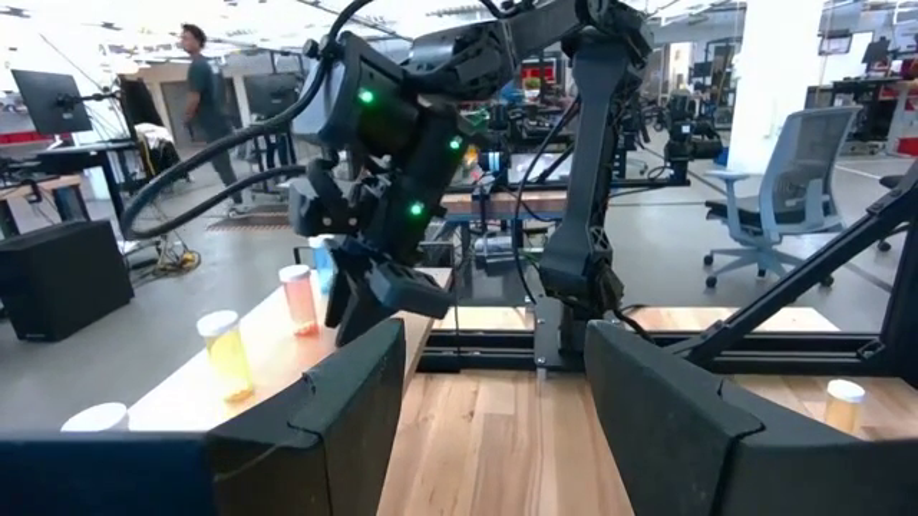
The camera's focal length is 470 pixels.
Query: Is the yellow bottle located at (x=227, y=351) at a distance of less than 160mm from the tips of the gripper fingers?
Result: no
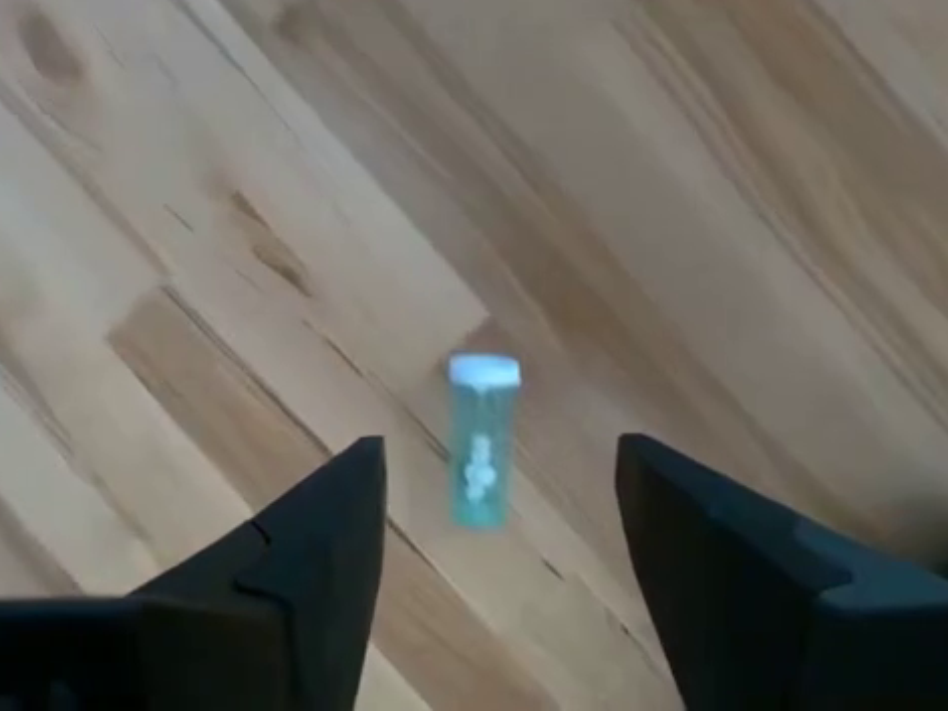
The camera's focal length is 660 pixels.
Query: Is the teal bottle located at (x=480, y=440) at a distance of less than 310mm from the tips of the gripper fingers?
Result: yes
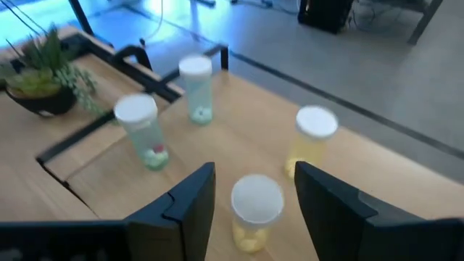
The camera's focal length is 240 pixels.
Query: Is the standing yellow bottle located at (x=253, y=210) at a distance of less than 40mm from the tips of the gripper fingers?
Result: yes
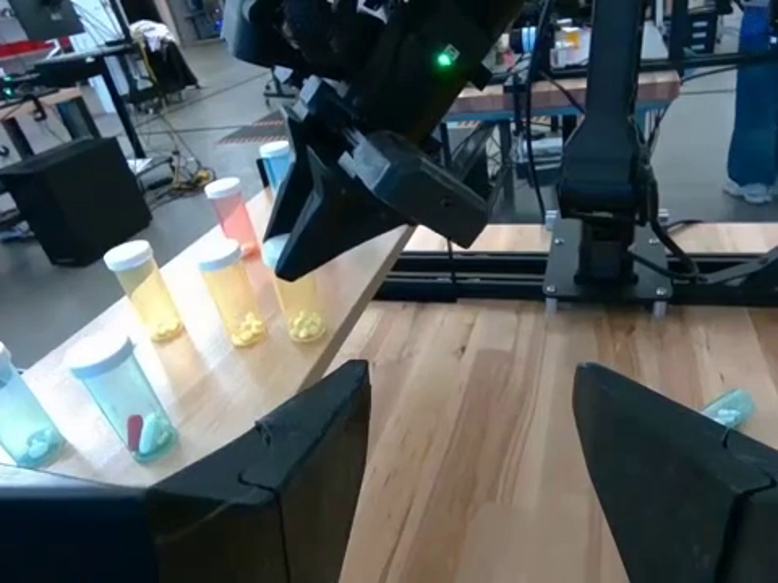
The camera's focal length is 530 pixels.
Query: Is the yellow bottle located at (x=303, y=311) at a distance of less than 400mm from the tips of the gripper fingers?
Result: yes
